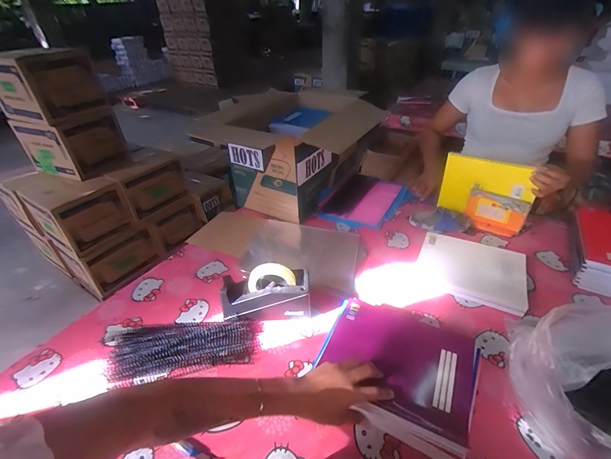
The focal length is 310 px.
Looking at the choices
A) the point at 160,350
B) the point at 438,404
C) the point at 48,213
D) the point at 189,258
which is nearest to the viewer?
the point at 438,404

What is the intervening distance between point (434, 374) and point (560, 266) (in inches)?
22.74

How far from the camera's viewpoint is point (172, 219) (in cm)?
211.4

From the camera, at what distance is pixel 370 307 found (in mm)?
677

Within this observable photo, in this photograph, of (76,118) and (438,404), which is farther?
(76,118)

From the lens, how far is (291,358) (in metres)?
0.656

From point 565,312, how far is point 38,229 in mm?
2467

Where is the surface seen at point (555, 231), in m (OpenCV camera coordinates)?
(0.806, 0.005, 1.010)

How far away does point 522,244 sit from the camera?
3.072 ft

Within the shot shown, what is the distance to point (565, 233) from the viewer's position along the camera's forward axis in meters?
1.002

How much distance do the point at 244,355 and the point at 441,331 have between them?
403mm

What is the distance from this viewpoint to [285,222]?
106.5 cm

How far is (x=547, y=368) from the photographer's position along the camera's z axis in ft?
1.522

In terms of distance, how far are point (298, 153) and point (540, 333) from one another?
0.695 meters

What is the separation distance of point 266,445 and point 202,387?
0.708 feet

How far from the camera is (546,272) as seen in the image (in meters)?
0.832

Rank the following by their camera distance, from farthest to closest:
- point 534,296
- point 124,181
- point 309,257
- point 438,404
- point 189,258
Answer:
point 124,181, point 309,257, point 189,258, point 534,296, point 438,404

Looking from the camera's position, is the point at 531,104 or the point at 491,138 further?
the point at 491,138

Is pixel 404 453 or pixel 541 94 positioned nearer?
pixel 404 453

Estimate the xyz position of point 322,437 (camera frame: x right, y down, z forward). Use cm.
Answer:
(2.9, 35.4, 53.4)

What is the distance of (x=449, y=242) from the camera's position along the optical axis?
906mm

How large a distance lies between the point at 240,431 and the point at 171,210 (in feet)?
5.962

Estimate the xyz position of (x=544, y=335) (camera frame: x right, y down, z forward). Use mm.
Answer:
(385, 170, 504)
